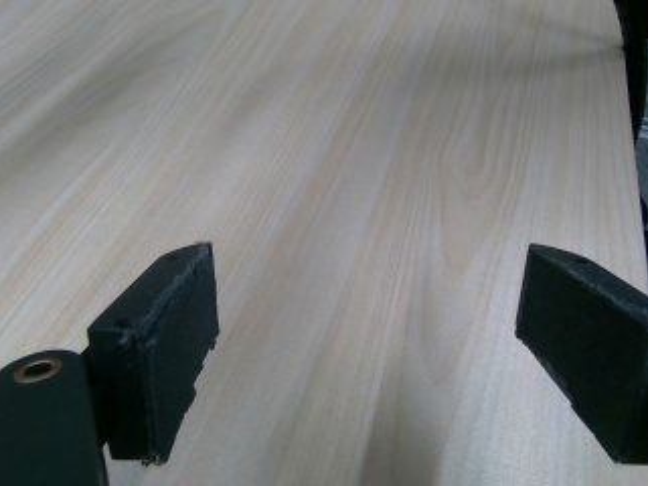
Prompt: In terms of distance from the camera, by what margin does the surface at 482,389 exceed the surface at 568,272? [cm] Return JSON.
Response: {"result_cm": 5.3}

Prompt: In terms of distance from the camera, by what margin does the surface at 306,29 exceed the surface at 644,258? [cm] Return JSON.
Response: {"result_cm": 9.1}

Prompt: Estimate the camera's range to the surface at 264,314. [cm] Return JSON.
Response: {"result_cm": 15.2}

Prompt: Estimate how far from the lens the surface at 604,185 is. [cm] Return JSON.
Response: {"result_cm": 18.9}

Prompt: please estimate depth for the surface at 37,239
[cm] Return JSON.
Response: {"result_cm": 17.0}

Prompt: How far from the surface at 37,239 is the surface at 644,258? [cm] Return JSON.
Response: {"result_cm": 23.5}

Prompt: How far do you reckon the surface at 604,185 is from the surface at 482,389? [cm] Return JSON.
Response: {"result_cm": 11.4}

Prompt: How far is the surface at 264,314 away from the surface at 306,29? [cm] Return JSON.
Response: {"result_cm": 18.4}

